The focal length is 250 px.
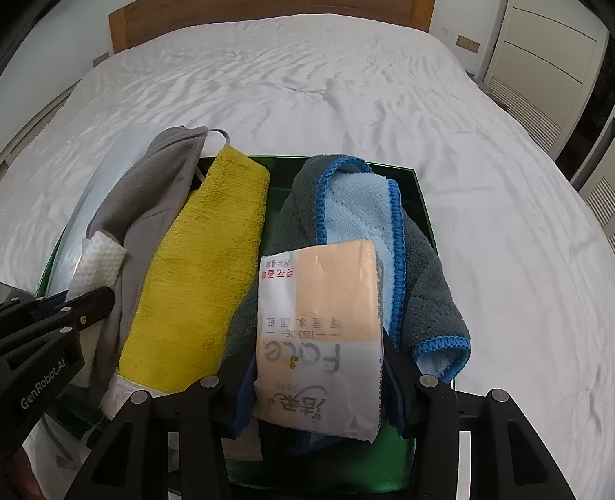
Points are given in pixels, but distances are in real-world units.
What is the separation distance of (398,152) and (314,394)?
20.0 cm

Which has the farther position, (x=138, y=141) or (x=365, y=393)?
(x=138, y=141)

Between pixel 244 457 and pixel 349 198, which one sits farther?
pixel 349 198

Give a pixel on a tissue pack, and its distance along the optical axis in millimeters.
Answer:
(323, 317), 83 millimeters

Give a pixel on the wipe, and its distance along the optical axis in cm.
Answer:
[98, 256], 12.1 cm

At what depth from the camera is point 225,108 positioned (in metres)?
0.261

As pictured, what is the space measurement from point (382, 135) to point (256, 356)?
0.715 feet

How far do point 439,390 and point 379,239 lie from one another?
71mm

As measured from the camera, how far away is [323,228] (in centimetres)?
11.4

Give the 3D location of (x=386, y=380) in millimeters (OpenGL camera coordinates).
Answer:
(27, -45, -76)

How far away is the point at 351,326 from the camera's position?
7.9cm

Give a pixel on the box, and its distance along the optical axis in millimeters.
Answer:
(421, 203), 148 millimeters

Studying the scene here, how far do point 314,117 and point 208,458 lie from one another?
0.273 meters

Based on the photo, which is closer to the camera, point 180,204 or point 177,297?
point 177,297

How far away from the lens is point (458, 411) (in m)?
0.052

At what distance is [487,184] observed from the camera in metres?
0.187

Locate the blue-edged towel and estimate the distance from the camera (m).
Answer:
[359, 203], 0.121 m

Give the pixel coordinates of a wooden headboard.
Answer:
(266, 6)

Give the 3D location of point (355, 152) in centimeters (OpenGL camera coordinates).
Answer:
(4.0, 8.2, -19.8)

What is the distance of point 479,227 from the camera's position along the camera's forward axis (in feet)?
0.500

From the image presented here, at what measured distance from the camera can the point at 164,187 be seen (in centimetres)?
16.2

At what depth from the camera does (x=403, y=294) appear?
0.340ft
